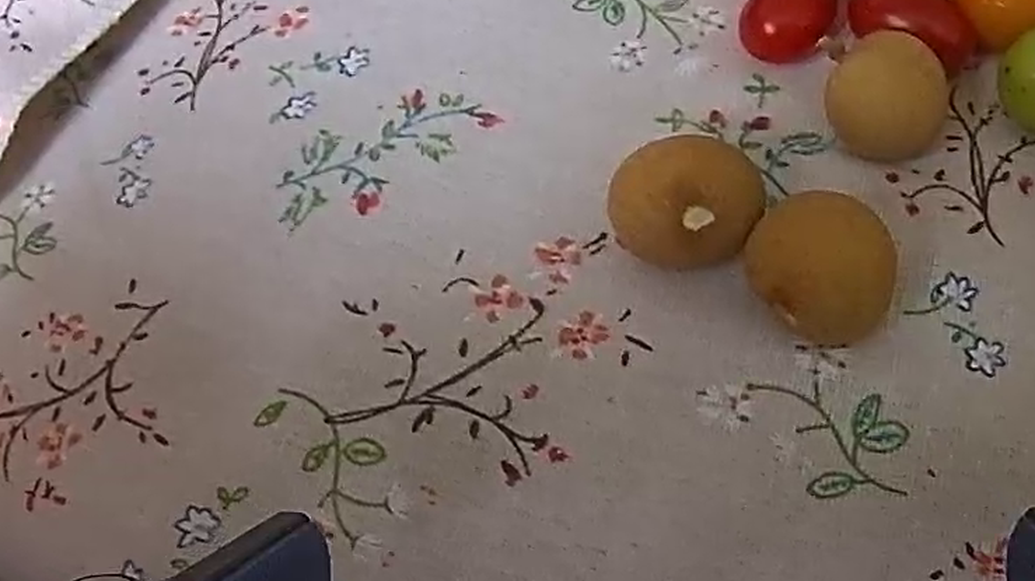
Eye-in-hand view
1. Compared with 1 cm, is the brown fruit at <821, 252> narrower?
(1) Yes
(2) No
2
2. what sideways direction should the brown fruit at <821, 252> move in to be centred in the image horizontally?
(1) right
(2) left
2
